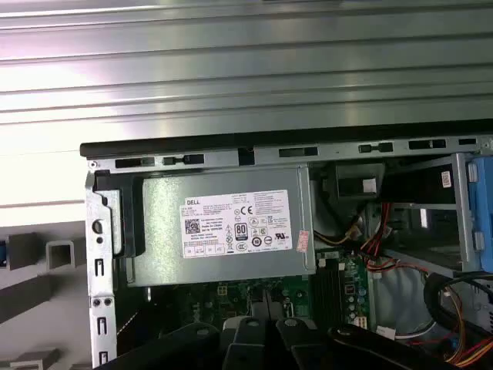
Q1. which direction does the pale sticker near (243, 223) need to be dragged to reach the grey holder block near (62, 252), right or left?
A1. left

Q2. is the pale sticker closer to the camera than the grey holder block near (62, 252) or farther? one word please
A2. closer

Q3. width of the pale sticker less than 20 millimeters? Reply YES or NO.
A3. NO

